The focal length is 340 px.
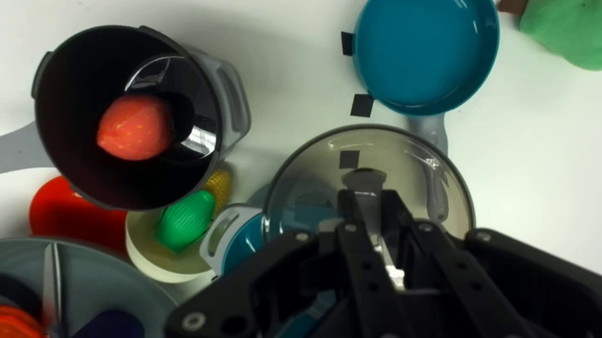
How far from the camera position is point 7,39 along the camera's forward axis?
272 mm

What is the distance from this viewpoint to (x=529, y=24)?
276 mm

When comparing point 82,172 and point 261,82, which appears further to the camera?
point 261,82

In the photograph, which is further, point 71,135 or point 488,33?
point 488,33

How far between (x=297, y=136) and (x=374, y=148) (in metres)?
0.14

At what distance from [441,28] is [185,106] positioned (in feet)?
0.73

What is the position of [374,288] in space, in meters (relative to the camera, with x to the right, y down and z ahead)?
(0.019, 0.031, 0.089)

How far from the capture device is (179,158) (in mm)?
295

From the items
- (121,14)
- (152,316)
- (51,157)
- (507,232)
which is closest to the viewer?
(51,157)

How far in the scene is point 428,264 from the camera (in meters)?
0.10

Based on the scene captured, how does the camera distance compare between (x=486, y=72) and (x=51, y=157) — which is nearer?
(x=51, y=157)

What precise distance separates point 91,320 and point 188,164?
16.6cm

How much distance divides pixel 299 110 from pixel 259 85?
0.04m

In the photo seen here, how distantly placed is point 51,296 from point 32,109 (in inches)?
6.32

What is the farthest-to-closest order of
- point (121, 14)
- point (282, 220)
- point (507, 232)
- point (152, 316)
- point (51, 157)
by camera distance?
point (507, 232), point (152, 316), point (121, 14), point (51, 157), point (282, 220)

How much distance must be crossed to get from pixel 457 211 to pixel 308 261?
100mm

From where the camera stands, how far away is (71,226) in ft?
0.98

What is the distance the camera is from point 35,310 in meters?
0.30

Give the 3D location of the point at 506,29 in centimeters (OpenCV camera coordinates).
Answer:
(17.2, -11.9, 29.2)

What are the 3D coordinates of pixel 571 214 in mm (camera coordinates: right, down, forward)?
(267, 44, 344)

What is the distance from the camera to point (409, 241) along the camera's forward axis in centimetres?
12.5

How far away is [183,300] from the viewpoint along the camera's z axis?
331mm

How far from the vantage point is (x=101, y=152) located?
25.1 centimetres
